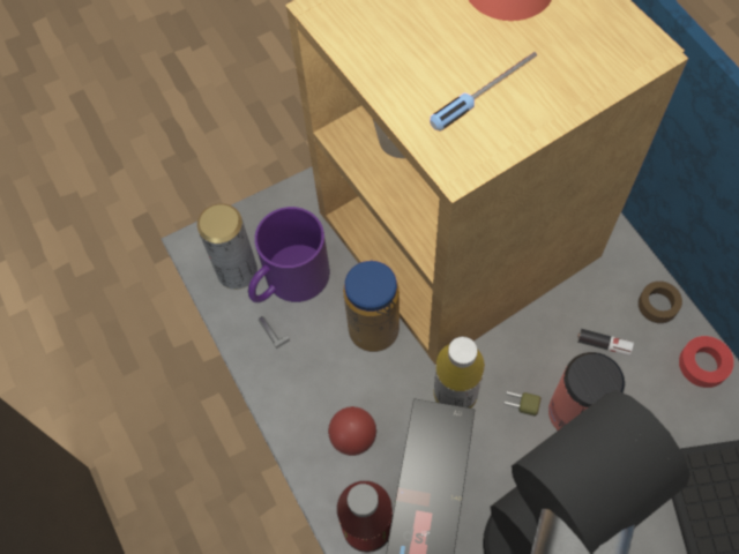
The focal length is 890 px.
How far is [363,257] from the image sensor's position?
1.149 meters

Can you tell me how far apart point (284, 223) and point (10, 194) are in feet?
3.660

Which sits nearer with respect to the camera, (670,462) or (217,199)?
(670,462)

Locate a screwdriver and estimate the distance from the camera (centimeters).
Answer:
(468,100), 77.5 centimeters

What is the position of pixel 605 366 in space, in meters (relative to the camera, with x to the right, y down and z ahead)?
(0.256, 0.097, 0.963)

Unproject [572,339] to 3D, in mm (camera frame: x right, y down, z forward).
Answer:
(253, 79, 1109)

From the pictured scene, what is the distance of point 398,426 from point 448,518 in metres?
0.153

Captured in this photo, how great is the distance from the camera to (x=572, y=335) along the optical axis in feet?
3.647

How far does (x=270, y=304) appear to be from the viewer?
1144 mm

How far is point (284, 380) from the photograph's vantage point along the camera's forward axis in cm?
109.8

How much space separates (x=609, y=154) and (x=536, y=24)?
0.148 metres

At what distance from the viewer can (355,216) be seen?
1177mm

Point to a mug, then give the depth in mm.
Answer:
(290, 246), 1175 mm

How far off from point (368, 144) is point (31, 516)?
670 millimetres

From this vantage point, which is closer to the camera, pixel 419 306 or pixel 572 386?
pixel 572 386

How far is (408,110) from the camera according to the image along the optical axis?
31.17 inches

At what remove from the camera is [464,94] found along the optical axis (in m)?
0.778

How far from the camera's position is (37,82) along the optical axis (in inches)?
83.76

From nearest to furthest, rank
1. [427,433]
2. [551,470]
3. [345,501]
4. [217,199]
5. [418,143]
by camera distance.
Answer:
1. [551,470]
2. [418,143]
3. [345,501]
4. [427,433]
5. [217,199]

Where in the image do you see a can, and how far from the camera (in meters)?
[228, 245], 1.046 meters

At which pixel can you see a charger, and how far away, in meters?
[527,403], 1.056 meters
